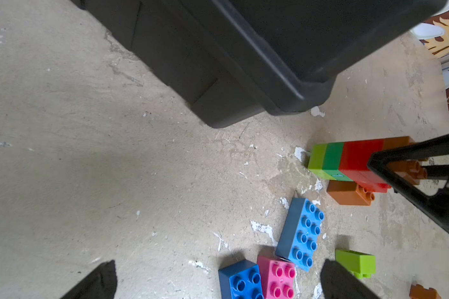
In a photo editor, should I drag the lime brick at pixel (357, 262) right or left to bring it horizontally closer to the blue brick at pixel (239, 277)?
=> Left
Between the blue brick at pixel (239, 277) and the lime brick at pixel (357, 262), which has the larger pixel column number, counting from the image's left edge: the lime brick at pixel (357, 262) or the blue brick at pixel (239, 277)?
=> The lime brick
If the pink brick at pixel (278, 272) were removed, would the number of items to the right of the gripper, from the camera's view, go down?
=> Yes
